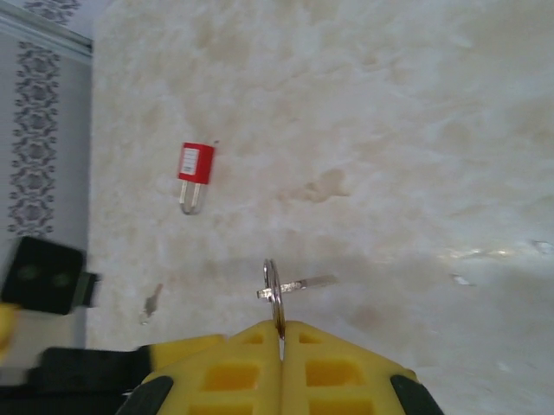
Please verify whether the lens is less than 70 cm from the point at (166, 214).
Yep
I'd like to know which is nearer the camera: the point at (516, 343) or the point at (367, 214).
The point at (516, 343)
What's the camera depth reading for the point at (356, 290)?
27.5 cm
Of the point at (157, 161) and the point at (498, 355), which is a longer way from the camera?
The point at (157, 161)
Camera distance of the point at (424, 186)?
24.6 cm
